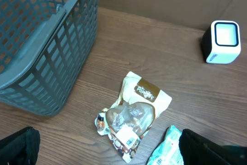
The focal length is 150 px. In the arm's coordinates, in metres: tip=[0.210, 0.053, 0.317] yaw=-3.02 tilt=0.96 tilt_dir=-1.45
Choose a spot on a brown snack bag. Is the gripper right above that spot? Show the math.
Brown snack bag: at (137, 112)
Going straight down, the gripper lands at: (106, 157)
Error right in the image: about 0.083 m
Error up in the image: about 0.112 m
Image right, in the arm's axes = (cos(yaw), sin(yaw)) = (cos(-3.02), sin(-3.02)) = (-0.993, -0.121)
Image up, in the arm's axes = (-sin(yaw), cos(yaw)) = (0.121, -0.993)
Move = error right * image right + error up * image up = 0.083 * (-0.993, -0.121) + 0.112 * (0.121, -0.993) = (-0.069, -0.121) m
New position = tip + move = (0.210, 0.053) + (-0.069, -0.121) = (0.141, -0.068) m
Distance to move = sqrt((-0.069)^2 + (-0.121)^2) = 0.139 m
Lined up (within 0.02 m)? 0.139 >= 0.02, so no
